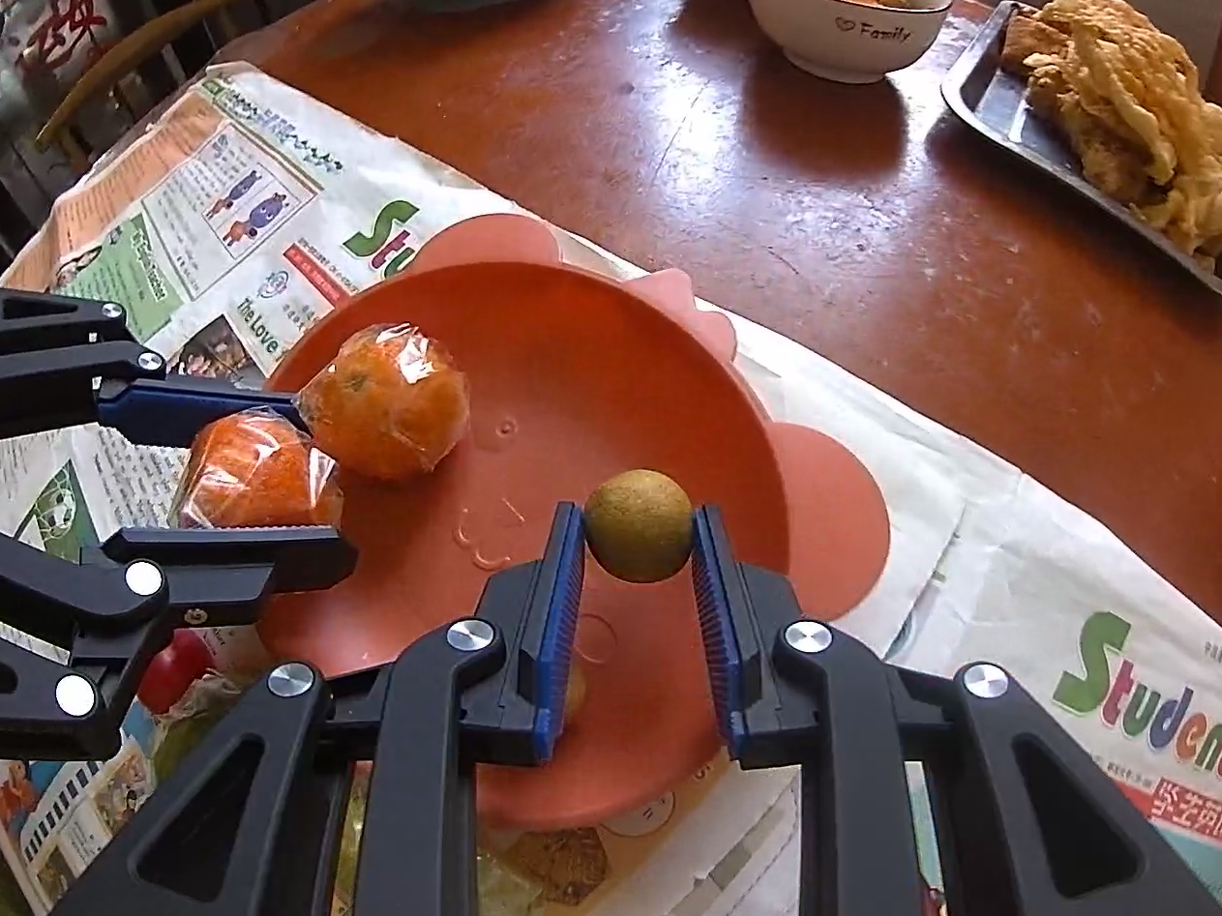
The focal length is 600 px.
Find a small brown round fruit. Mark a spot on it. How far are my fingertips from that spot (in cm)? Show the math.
Where the fingertips would meet: at (641, 542), depth: about 12.9 cm
Small brown round fruit: at (635, 515), depth: about 11.5 cm
Forward = object depth - fingertip depth = 11.5 - 12.9 = -1.4 cm
Right of the fingertips: about -0.1 cm
Down from the fingertips: about -1.0 cm
Total distance = sqrt(forward^2 + right^2 + down^2) = sqrt((-1.4)^2 + (-0.1)^2 + (-1.0)^2) = 1.7 cm
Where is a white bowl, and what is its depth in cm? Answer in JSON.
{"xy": [839, 39], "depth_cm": 24.0}
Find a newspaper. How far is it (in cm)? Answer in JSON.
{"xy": [258, 204], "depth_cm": 23.8}
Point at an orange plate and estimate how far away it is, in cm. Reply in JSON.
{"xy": [592, 383], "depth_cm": 16.9}
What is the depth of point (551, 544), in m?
0.104
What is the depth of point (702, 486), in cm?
14.8
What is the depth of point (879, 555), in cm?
12.3
